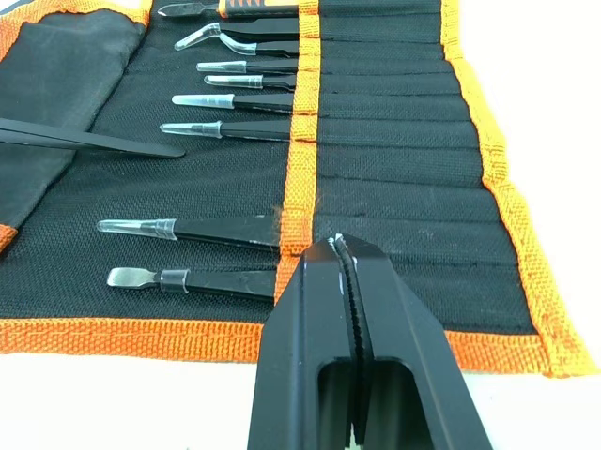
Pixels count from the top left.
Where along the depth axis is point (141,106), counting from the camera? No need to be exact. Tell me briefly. Looking through the camera, point (141,106) is about 154 millimeters away.
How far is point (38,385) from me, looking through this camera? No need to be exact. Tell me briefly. Point (38,385) appears at a camera distance of 92 millimeters.
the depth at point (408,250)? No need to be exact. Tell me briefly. The z-distance from the camera to point (408,250) is 107 millimeters.
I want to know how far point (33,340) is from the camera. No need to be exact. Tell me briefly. Point (33,340) lies at roughly 95 millimeters from the camera.
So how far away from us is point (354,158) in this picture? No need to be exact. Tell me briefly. The distance from the camera to point (354,158) is 128 millimeters.
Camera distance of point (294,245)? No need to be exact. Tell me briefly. The depth of point (294,245) is 108 millimeters.
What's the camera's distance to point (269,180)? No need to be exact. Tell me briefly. The distance between the lens and point (269,180) is 125 millimeters.
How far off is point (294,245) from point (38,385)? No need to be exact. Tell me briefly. The distance from point (38,385) to point (294,245) is 75 millimeters.
